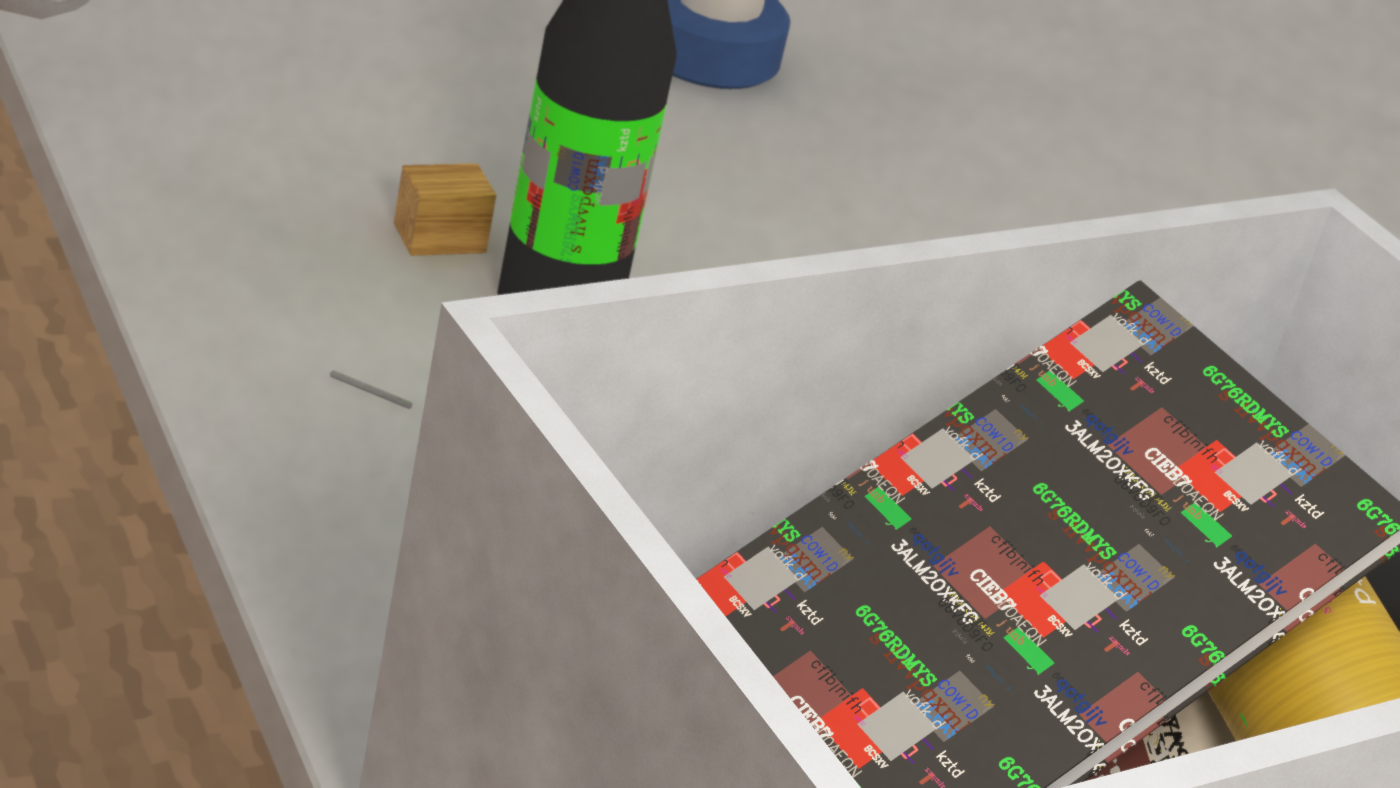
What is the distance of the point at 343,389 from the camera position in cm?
116.6

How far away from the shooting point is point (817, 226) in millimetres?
1370

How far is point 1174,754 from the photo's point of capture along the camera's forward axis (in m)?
0.847

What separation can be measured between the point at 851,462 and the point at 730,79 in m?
0.555

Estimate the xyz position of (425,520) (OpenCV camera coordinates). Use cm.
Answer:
(-8.9, 4.1, 86.1)

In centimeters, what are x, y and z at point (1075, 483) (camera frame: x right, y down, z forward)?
(11.5, 2.7, 81.4)

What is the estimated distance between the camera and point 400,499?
3.637ft

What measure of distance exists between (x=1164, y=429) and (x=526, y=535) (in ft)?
0.655

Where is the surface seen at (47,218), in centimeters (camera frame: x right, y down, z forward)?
(-58.5, -15.7, 238.0)

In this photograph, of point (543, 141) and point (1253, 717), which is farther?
point (543, 141)

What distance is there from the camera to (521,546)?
0.803 m

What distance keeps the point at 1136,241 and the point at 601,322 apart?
0.726ft

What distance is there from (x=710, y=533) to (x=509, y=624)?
0.451 ft

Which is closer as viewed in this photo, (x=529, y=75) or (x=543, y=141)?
(x=543, y=141)

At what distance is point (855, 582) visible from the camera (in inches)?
31.67

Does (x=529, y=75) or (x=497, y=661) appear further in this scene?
(x=529, y=75)

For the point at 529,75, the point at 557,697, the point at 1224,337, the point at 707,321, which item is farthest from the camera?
the point at 529,75

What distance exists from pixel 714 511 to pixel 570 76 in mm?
303

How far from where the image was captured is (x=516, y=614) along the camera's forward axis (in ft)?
2.666

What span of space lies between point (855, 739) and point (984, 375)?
22.7 centimetres

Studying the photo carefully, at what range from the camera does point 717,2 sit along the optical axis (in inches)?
57.58

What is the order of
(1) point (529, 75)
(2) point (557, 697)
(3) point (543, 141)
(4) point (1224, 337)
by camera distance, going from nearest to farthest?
1. (2) point (557, 697)
2. (4) point (1224, 337)
3. (3) point (543, 141)
4. (1) point (529, 75)

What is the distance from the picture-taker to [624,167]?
119.2cm
